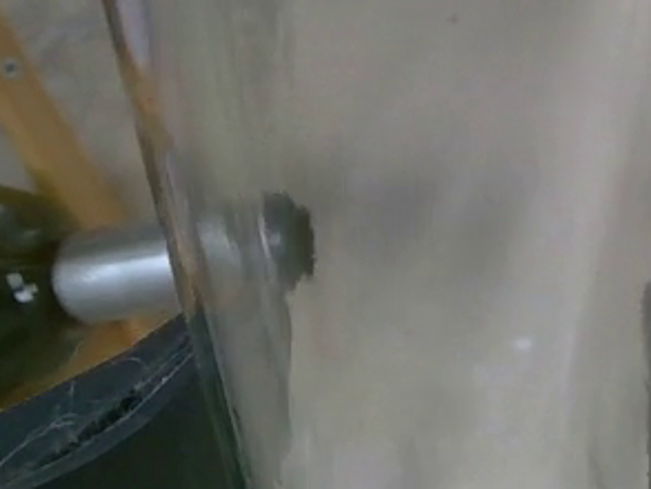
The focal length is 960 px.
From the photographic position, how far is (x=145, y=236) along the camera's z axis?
0.30m

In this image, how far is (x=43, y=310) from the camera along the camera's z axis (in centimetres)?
31.2

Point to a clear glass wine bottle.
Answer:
(496, 45)

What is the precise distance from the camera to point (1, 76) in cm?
33.6

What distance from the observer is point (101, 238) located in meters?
0.30

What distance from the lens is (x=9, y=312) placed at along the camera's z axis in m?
0.31

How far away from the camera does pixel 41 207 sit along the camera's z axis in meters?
0.34

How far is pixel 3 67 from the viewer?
33.8 cm

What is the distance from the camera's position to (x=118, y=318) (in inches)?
12.37
